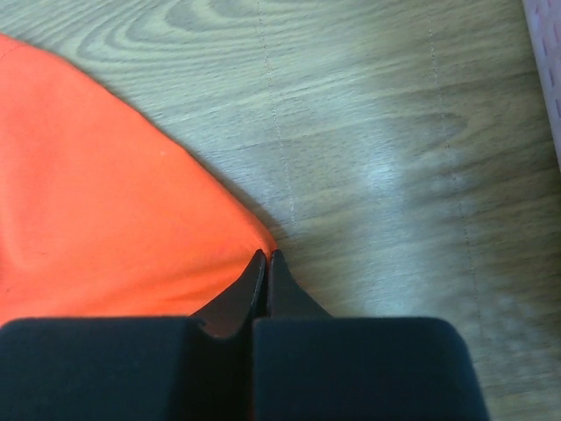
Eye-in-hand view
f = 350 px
Operator: How far from the camera would you say point x=67, y=328 is? Report lengths in inches.
Robot: 1.3
Operator: Say the depth of point x=438, y=123. Report lengths in inches.
Robot: 5.6
Operator: Tell me if point x=296, y=197 is beyond 15 in from the camera.
Robot: nope
